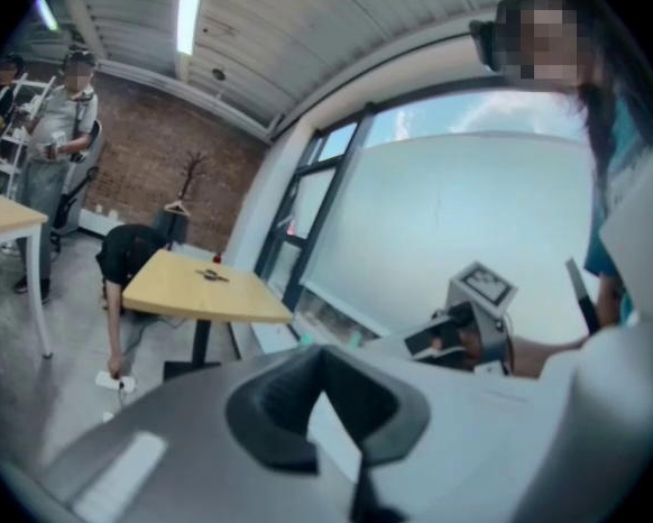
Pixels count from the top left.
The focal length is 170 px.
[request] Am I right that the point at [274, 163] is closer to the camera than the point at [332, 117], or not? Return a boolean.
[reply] False
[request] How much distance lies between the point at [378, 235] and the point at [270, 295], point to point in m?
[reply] 0.74
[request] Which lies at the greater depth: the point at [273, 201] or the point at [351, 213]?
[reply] point at [273, 201]
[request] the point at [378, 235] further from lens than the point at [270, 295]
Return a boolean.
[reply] True
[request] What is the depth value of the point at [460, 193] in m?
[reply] 0.72
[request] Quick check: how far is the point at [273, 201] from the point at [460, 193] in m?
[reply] 1.93
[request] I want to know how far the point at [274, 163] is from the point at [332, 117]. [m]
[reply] 0.95
